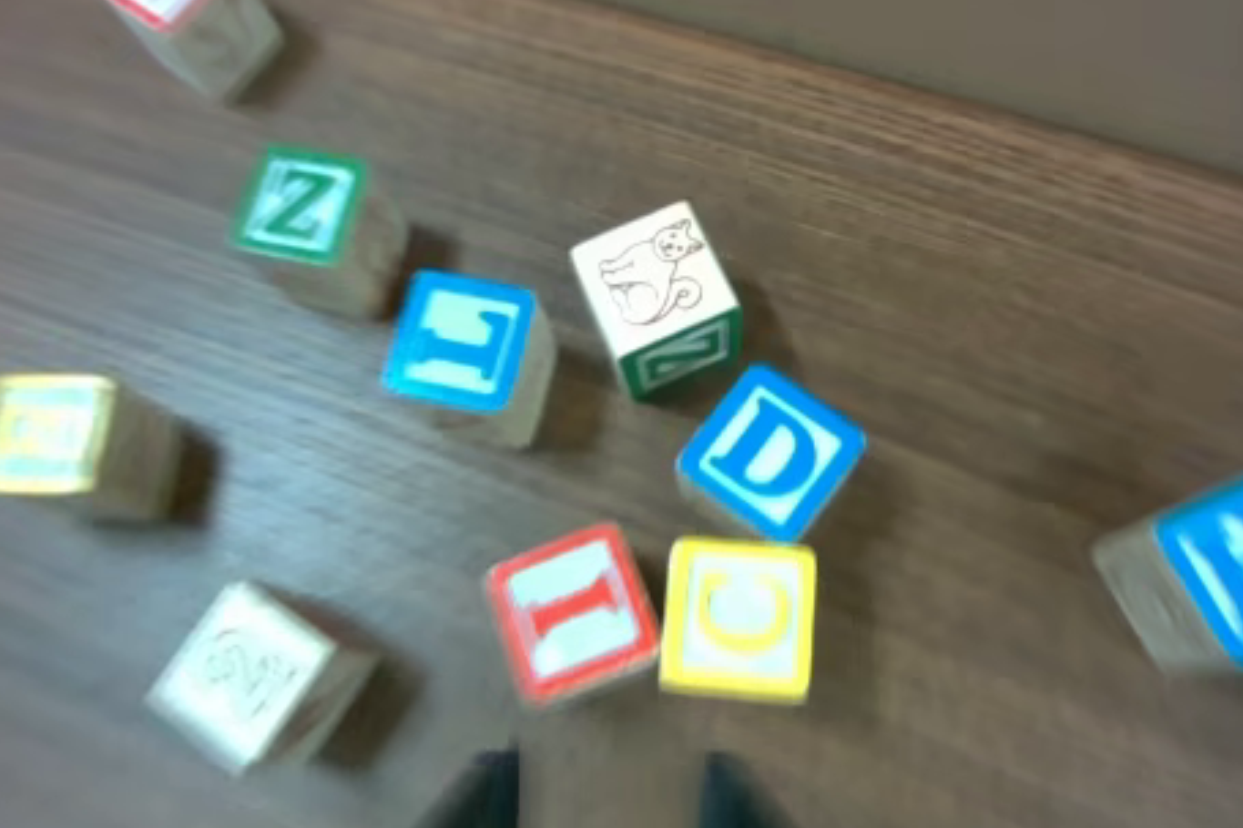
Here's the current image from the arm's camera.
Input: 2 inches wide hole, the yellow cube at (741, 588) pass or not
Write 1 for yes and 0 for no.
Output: 1
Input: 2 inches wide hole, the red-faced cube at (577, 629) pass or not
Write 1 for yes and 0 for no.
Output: 1
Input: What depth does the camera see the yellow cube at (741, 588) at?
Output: 18 centimetres
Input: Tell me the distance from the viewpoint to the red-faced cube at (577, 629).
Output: 18 centimetres
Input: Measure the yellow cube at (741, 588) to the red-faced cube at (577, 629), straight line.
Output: 3 centimetres
